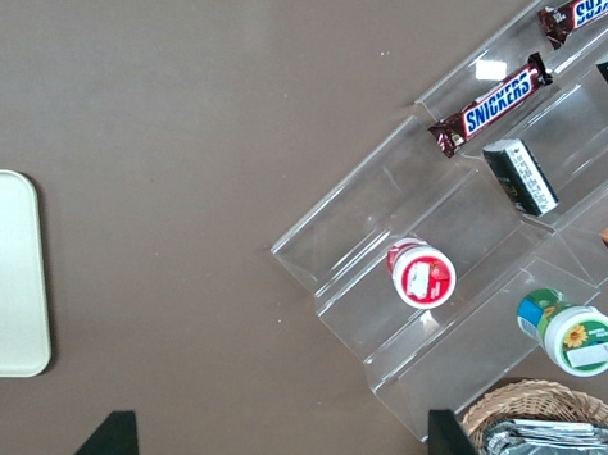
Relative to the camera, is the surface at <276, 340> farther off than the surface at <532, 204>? yes
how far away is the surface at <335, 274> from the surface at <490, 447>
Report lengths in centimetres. 26.7 cm
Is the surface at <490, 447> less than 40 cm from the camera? no
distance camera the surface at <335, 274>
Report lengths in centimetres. 61.2 cm
